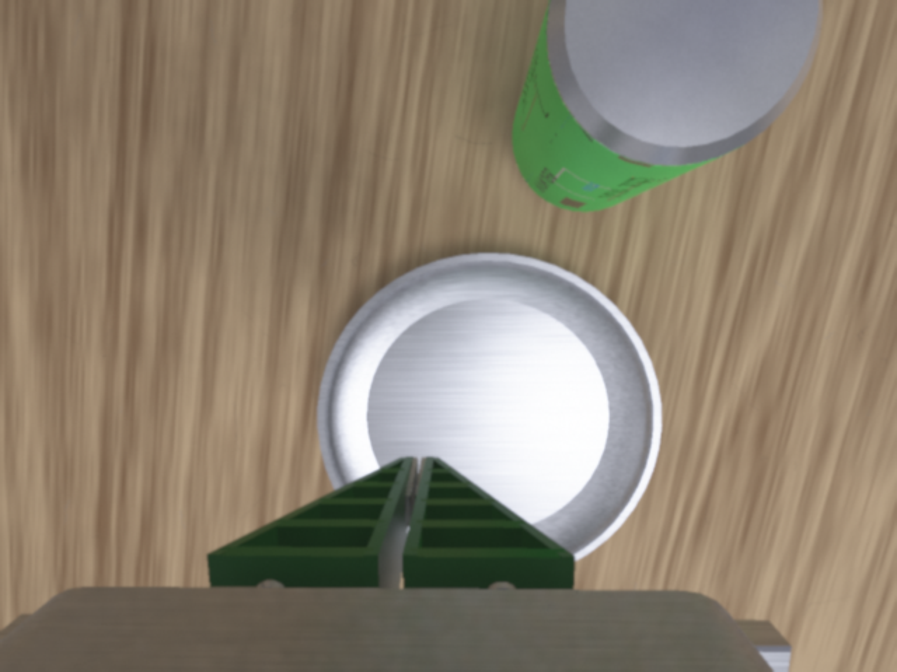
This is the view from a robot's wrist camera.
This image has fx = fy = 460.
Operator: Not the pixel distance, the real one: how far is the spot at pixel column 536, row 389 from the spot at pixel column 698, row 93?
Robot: 156mm
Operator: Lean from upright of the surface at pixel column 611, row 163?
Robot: 0°
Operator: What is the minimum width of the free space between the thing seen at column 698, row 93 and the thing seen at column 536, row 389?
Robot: 29mm
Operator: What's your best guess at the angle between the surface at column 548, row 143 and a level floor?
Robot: 90°
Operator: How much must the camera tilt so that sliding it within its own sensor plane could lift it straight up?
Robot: 82°
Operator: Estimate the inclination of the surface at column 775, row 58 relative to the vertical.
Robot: 90°
